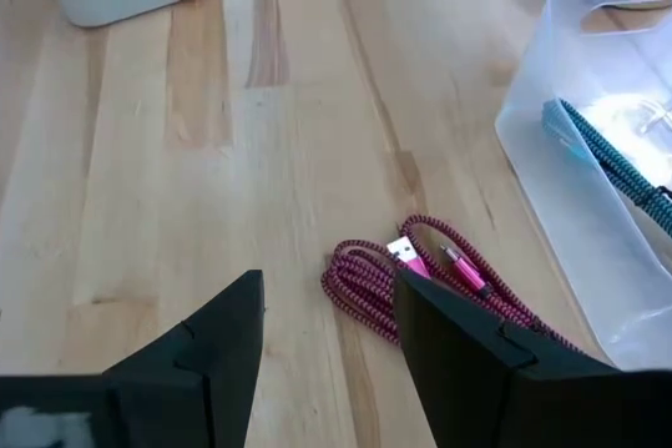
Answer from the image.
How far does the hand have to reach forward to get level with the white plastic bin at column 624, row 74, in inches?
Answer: 8.6 inches
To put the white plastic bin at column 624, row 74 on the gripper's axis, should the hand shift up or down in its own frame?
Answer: Up
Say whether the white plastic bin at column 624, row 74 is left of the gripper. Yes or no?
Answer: No
